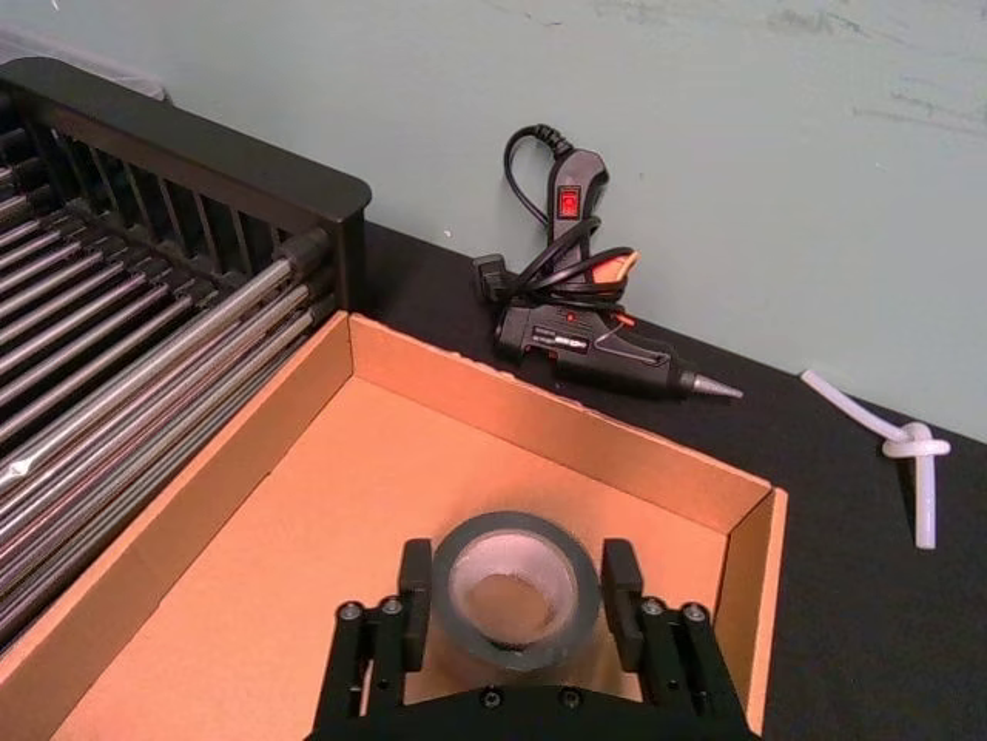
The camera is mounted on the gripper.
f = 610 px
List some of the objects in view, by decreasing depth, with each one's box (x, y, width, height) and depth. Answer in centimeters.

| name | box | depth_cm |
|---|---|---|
| black metal roller rack | [0, 59, 370, 585] | 32.2 |
| black glue gun | [473, 125, 270, 273] | 29.6 |
| cardboard box | [0, 315, 787, 426] | 21.7 |

